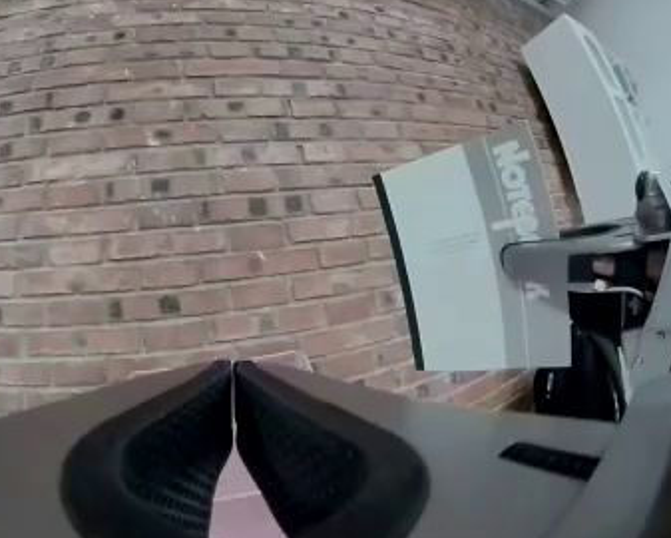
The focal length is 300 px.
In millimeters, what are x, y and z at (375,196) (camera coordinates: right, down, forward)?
(99, -170, 727)

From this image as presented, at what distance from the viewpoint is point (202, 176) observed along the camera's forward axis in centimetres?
54.3

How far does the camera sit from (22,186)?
0.366 meters

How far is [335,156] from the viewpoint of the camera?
688 mm

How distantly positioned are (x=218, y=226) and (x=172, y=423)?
0.535 metres

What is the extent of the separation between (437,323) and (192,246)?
0.442 m

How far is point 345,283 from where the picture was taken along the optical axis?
26.58 inches

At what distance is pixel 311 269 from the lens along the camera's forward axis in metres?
0.641

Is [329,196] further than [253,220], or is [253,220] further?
[329,196]

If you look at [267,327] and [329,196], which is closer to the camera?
[267,327]

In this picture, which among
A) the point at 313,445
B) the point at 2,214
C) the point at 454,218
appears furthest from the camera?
the point at 2,214

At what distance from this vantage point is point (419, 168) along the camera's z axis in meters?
0.269

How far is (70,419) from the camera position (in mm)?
54

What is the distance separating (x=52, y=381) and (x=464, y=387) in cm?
95.6

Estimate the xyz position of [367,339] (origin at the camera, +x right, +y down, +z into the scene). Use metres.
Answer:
(0.072, 0.155, 0.692)

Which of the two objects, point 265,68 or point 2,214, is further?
point 265,68

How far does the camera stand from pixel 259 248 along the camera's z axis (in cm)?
59.2

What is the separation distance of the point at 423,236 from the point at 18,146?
750mm

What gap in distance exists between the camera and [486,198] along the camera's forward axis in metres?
0.248

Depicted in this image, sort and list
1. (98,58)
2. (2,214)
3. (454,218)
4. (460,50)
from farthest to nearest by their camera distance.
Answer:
1. (460,50)
2. (98,58)
3. (2,214)
4. (454,218)

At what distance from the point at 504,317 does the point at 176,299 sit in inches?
19.76

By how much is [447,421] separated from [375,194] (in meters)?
0.688

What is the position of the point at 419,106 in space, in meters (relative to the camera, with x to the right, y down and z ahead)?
(0.269, -0.458, 0.833)
